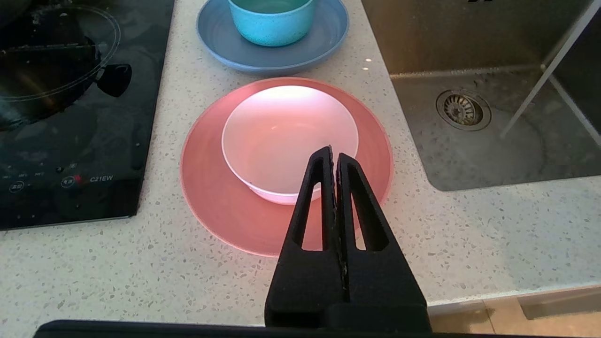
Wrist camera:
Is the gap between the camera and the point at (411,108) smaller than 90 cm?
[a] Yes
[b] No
[a]
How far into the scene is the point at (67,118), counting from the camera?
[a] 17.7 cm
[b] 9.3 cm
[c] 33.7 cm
[c]
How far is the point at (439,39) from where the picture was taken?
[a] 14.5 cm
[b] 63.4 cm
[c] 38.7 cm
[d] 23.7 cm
[b]
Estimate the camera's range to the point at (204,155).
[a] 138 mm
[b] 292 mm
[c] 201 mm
[b]
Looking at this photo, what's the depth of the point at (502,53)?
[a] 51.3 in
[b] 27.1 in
[b]
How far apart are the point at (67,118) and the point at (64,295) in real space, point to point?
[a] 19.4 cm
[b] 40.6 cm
[a]
